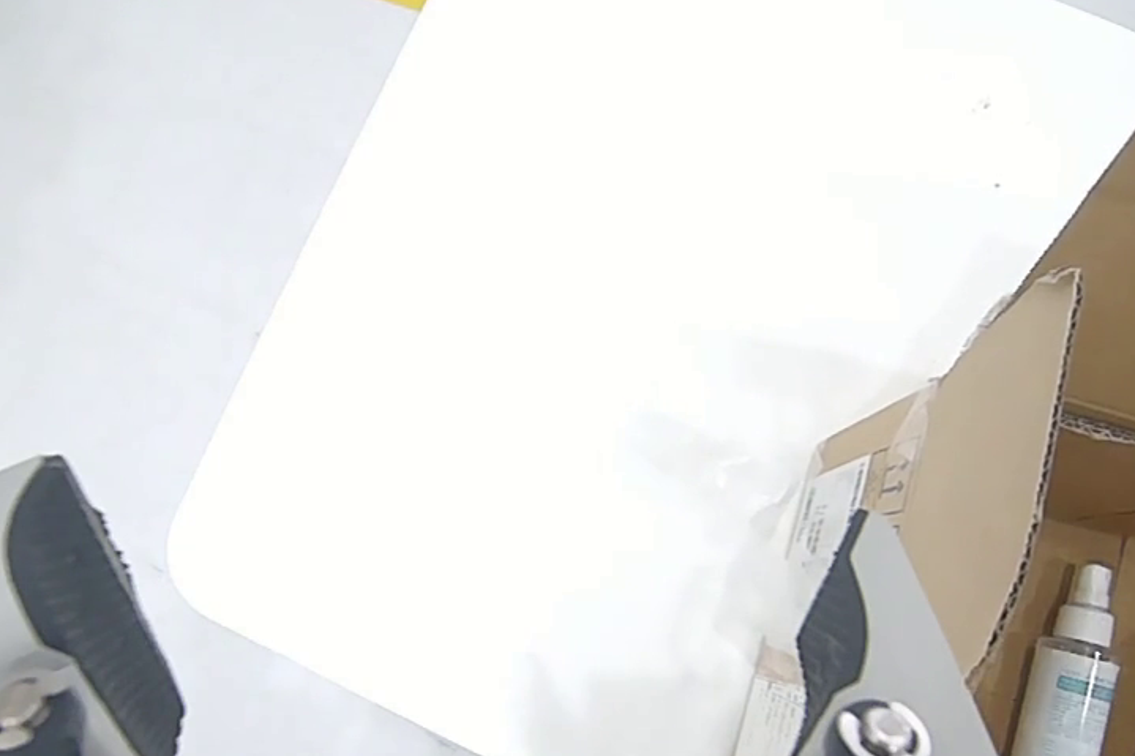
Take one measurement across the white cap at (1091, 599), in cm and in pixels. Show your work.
Actual span ≈ 4.4 cm
Endpoints: (1081, 640), (1101, 563)
Span in the image = √((1101 − 1081)² + (640 − 563)²) = 80 px
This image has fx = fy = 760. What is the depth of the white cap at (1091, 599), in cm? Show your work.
Depth = focal length × actual span ÷ span in the image = 760 × 4.4 ÷ 80 = 41.8 cm
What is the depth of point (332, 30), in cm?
117.5
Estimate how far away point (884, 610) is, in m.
0.099
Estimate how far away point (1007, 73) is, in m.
0.464
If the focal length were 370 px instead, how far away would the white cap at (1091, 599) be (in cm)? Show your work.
Depth = focal length × actual span ÷ span in the image = 370 × 4.4 ÷ 80 = 20.4 cm
